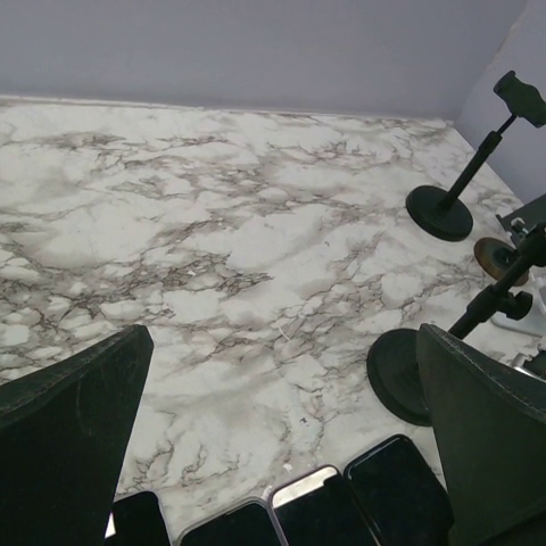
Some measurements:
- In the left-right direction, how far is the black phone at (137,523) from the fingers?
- I'd say 0.113 m left.
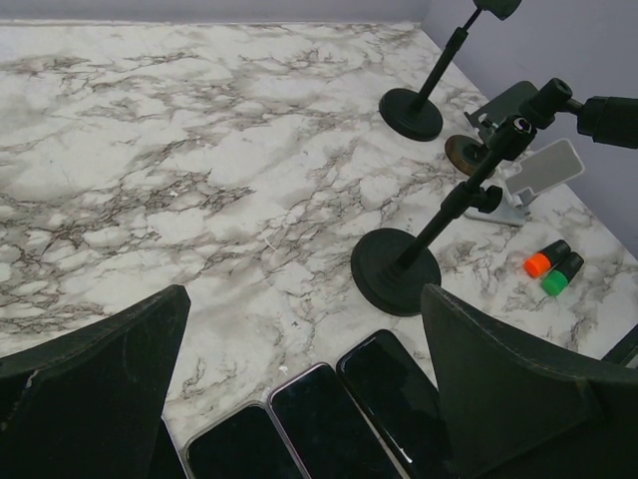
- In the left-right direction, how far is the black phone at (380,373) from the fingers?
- I'd say 0.064 m right.
